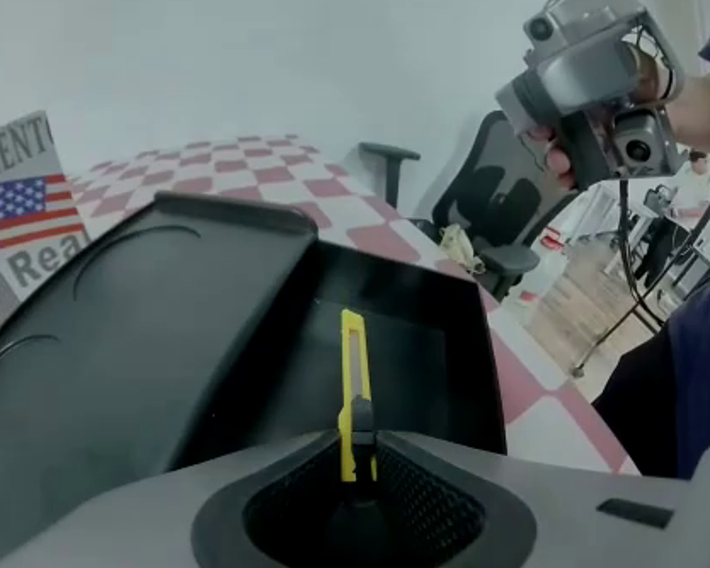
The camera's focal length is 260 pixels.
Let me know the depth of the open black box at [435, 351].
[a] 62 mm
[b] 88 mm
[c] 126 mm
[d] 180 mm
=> [d] 180 mm
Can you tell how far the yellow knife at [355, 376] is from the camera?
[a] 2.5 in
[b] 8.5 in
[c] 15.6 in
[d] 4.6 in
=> [d] 4.6 in
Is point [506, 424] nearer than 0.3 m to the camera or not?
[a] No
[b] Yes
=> [b] Yes
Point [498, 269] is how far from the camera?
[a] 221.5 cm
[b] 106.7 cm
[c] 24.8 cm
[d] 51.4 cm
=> [d] 51.4 cm
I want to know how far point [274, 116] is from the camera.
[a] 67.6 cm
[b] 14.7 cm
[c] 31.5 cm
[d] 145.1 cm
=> [a] 67.6 cm
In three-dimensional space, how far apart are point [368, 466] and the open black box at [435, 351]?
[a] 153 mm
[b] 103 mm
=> [b] 103 mm
